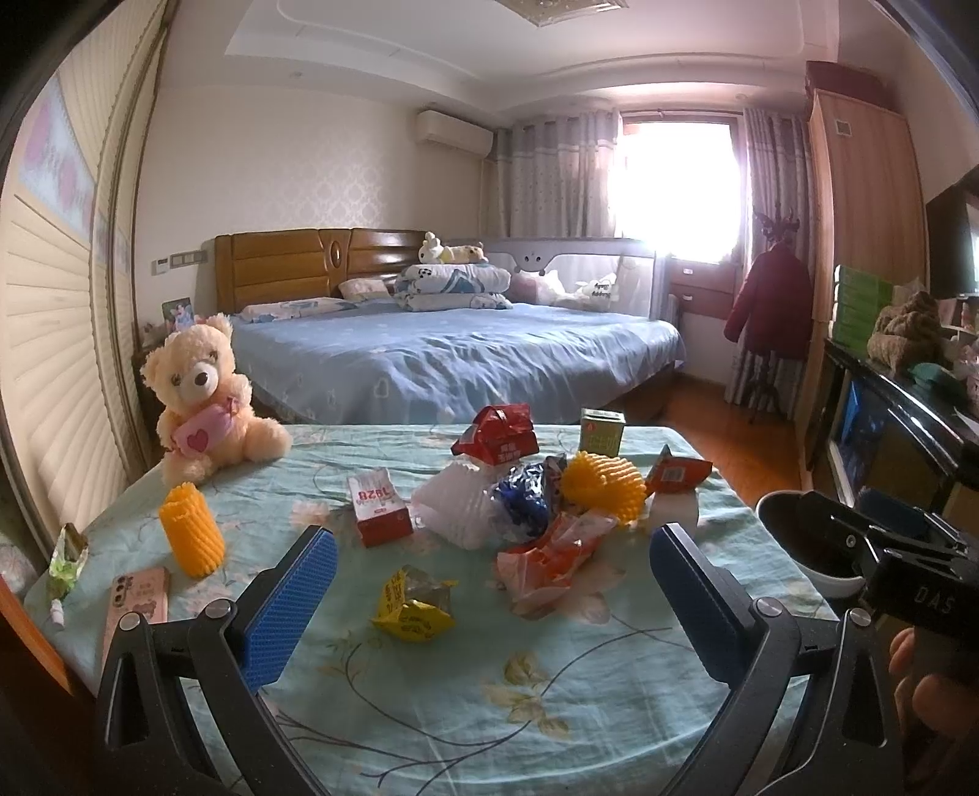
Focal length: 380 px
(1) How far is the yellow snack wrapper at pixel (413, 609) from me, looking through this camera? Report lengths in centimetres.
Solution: 21.8
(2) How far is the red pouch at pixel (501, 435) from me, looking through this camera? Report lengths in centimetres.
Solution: 38.2
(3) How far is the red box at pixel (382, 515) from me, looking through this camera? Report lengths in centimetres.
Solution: 31.1
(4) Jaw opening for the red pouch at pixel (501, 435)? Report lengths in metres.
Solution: 0.060
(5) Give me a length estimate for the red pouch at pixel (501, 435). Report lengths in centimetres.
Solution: 8.5
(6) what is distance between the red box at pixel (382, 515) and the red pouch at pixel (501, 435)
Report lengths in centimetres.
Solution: 14.2
